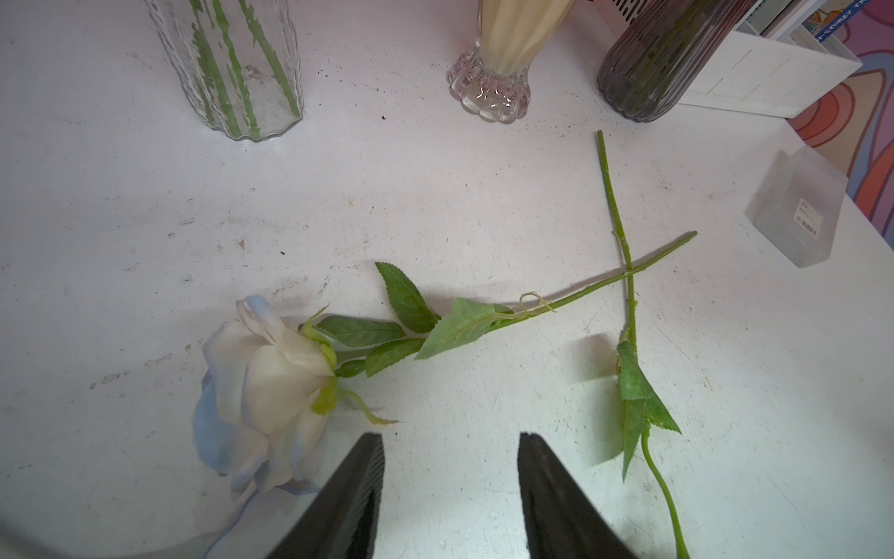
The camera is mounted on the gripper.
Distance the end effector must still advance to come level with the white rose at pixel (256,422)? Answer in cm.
Approx. 2.0 centimeters.
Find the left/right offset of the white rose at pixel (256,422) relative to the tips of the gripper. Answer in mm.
Left: 73 millimeters.
